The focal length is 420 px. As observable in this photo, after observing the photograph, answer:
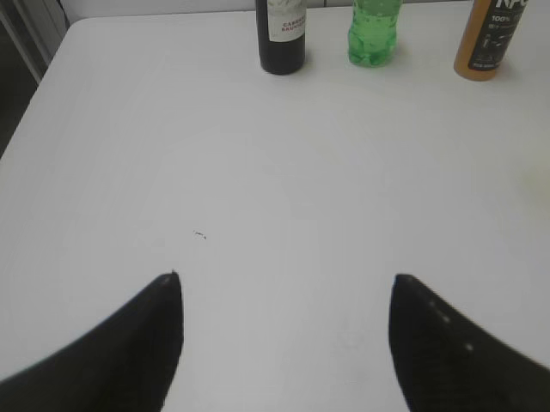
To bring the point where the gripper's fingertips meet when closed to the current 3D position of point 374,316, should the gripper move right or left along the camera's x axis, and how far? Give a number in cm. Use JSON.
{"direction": "right", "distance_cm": 7.2}

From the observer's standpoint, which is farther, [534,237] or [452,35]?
[452,35]

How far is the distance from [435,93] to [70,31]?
0.492m

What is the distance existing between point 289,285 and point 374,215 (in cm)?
10.4

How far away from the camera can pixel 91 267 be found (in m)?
0.359

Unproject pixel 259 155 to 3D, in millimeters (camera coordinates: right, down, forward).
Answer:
(-18, -40, 438)

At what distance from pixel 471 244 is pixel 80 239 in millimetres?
339

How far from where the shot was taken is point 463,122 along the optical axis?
0.457m

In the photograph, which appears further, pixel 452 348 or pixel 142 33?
pixel 142 33

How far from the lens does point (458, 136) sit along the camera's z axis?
444 millimetres

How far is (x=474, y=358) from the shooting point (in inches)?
3.00

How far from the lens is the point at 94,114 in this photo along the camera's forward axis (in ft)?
1.576

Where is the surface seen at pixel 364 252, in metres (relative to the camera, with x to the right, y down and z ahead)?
(0.074, 0.050, 0.358)

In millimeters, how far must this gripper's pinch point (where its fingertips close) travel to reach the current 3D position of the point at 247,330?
213

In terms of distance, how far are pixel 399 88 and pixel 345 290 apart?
0.273 meters

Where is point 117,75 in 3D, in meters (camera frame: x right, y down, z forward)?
(-0.199, -0.148, 0.527)

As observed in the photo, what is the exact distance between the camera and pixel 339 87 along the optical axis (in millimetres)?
505

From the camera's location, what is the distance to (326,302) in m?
0.331

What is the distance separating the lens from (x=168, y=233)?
14.95 inches

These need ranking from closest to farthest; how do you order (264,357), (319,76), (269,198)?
(264,357) → (269,198) → (319,76)

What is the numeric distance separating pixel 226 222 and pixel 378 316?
6.05 inches

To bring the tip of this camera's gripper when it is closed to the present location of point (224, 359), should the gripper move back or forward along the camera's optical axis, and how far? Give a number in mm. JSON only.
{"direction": "forward", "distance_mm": 187}

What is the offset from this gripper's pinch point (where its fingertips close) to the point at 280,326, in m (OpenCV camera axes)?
(0.000, 0.068, 0.200)

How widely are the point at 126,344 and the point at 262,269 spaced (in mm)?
270

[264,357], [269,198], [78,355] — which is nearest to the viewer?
[78,355]

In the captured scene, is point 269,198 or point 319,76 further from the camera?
point 319,76

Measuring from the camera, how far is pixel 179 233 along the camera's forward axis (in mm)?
380
